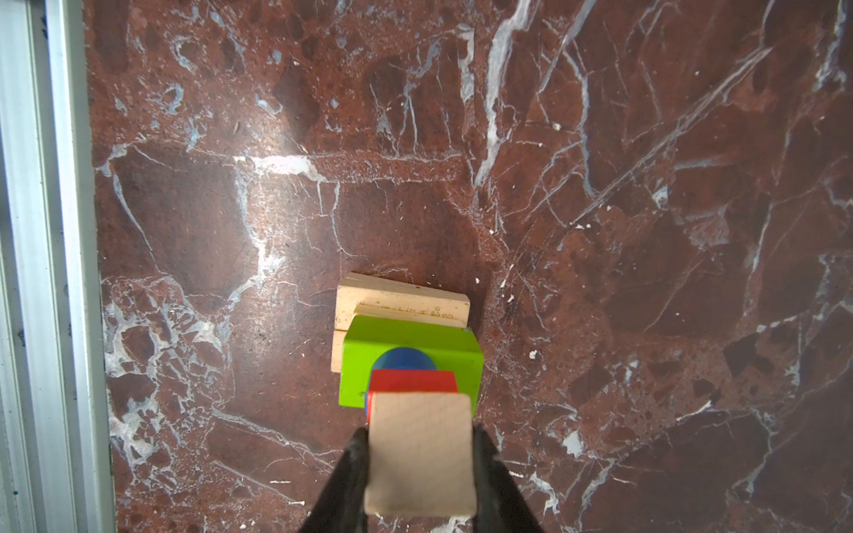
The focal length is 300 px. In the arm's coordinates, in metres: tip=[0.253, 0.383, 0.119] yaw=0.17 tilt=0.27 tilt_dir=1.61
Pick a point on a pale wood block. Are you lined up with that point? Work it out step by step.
Pale wood block: pixel (422, 480)
Where the gripper would land: (412, 440)
Error right in the picture ≈ 0.003 m
Error up in the picture ≈ -0.001 m
Picture right, in the arm's axes = (cos(yaw), sin(yaw)) = (cos(0.17), sin(0.17)) = (0.986, 0.169)
Picture up, in the arm's axes = (-sin(yaw), cos(yaw)) = (-0.169, 0.986)
Move = error right × picture right + error up × picture up = 0.003 × (0.986, 0.169) + (-0.001) × (-0.169, 0.986) = (0.003, 0.000) m
Target = tip + move = (0.253, 0.383) + (0.003, 0.000) = (0.256, 0.383) m
Length of the move = √(0.003² + 0.000²) = 0.003 m
Lined up (within 0.02 m)? 0.003 < 0.02, so yes
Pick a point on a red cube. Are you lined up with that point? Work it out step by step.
Red cube: pixel (413, 381)
Where the gripper would land: (412, 440)
Error right in the picture ≈ 0.001 m
Error up in the picture ≈ 0.014 m
Picture right, in the arm's axes = (cos(yaw), sin(yaw)) = (cos(0.17), sin(0.17)) = (0.986, 0.169)
Picture up, in the arm's axes = (-sin(yaw), cos(yaw)) = (-0.169, 0.986)
Move = error right × picture right + error up × picture up = 0.001 × (0.986, 0.169) + 0.014 × (-0.169, 0.986) = (-0.001, 0.014) m
Target = tip + move = (0.253, 0.383) + (-0.001, 0.014) = (0.252, 0.397) m
Length of the move = √((-0.001)² + 0.014²) = 0.014 m
Lined up (within 0.02 m)? 0.014 < 0.02, so yes
